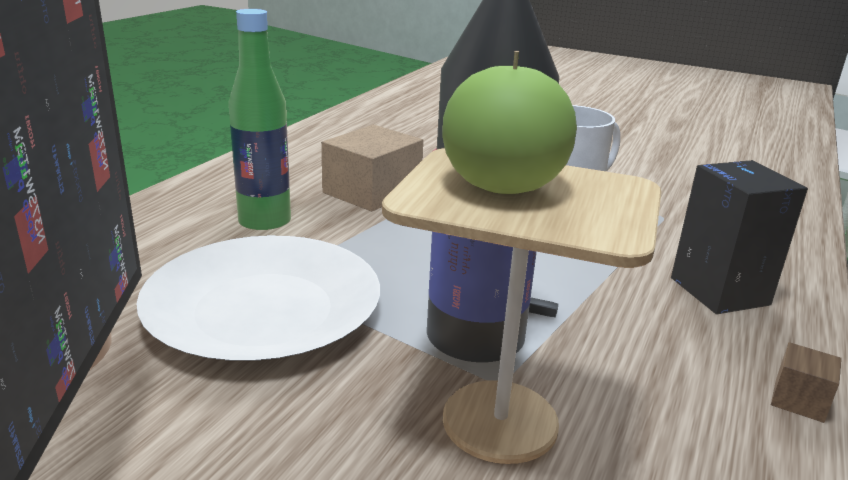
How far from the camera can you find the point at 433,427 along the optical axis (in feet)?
1.72

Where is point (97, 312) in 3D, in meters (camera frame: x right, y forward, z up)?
(-0.188, 0.411, -0.042)

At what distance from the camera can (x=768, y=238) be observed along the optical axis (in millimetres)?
654

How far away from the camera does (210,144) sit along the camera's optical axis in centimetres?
323.0

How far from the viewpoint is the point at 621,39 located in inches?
66.14

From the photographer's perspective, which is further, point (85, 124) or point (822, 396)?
point (822, 396)

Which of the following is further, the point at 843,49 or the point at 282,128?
the point at 843,49

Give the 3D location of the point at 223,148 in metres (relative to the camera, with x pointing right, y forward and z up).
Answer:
(-0.899, 3.192, 0.410)

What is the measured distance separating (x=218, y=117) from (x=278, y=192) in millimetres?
2984

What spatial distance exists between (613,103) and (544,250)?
100.9 centimetres

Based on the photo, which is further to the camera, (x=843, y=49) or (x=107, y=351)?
(x=843, y=49)

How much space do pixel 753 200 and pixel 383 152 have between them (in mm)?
405

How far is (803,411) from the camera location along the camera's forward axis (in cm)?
55.1

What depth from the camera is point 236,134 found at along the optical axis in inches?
29.60

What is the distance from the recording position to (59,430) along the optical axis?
50.3cm

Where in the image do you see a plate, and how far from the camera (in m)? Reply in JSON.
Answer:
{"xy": [258, 297], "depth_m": 0.663}

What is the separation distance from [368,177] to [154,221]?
0.25m

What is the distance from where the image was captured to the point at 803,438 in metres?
0.53
